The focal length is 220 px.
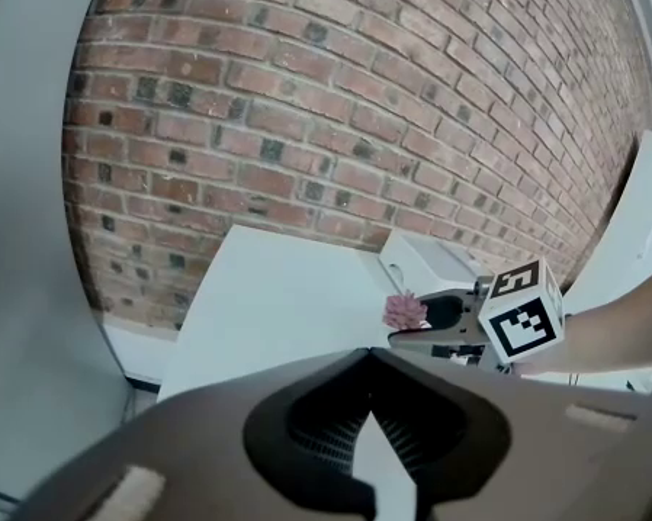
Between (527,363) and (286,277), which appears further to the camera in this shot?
(286,277)

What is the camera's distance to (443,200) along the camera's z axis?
1.629 ft

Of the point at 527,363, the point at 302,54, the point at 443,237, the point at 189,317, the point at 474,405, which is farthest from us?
the point at 443,237

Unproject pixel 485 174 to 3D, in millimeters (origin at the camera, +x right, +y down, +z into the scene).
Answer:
(427, -233, 466)

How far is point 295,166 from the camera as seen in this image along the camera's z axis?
41.7 centimetres

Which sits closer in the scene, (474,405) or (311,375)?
(474,405)

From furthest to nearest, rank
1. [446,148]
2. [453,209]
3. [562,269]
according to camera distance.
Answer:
[562,269] → [453,209] → [446,148]

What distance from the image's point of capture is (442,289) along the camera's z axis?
33.6cm

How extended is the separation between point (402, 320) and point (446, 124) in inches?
17.33

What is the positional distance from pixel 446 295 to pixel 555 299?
0.468 ft

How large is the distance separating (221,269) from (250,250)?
0.077 m

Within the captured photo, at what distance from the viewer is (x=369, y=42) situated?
293 mm

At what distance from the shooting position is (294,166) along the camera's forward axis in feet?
1.364

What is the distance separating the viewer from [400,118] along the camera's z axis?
379 mm

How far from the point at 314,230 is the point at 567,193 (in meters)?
1.008

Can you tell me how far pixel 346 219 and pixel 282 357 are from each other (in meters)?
0.334

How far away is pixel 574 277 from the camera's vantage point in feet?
3.032

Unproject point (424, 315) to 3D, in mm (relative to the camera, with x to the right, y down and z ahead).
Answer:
(121, 72, 253)

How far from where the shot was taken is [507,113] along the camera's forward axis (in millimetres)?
371

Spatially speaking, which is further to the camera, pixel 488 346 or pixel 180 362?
pixel 180 362

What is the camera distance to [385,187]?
0.462 m

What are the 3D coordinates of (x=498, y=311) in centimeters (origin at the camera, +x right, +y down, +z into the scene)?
(14.9, 4.9, 15.4)

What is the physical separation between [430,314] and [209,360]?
0.281 m
